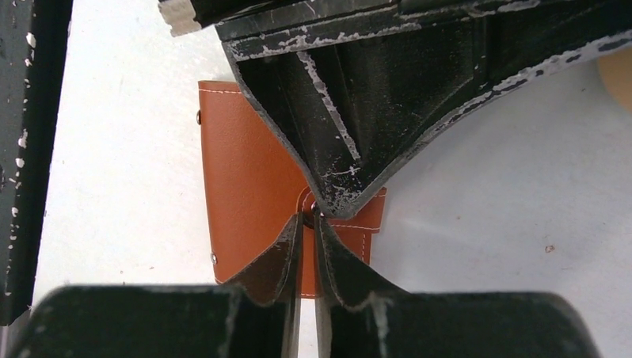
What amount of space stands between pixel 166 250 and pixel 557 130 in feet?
0.66

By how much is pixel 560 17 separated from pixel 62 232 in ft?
0.80

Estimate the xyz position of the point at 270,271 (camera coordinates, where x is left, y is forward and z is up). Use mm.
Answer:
(11, 85, -23)

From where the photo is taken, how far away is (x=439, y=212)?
0.16 m

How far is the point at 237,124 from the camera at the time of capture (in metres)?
0.14

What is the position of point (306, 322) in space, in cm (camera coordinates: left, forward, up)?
(0.5, 19.8, -8.4)

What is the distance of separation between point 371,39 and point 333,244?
60 millimetres

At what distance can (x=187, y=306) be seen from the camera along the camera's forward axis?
0.03 metres

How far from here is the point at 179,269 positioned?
195 millimetres

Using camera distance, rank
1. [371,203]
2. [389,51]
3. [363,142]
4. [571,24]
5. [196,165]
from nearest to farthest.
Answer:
[571,24] → [389,51] → [363,142] → [371,203] → [196,165]

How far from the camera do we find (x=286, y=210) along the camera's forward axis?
15.4cm

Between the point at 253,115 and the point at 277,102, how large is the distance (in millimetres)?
36

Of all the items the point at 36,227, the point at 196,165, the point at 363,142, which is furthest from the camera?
the point at 36,227

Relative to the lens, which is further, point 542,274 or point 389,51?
point 542,274

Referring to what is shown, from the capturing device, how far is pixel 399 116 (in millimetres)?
97

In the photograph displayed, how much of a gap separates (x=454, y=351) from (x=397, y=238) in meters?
0.15

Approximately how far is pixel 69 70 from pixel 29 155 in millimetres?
56

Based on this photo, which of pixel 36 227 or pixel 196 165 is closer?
pixel 196 165

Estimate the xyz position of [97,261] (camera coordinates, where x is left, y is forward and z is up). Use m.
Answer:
(0.131, 0.201, -0.050)

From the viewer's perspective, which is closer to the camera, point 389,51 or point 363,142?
point 389,51

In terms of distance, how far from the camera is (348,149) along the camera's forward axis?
0.11 meters

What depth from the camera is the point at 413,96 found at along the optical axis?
9.1cm

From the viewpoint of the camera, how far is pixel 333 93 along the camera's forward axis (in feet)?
0.30
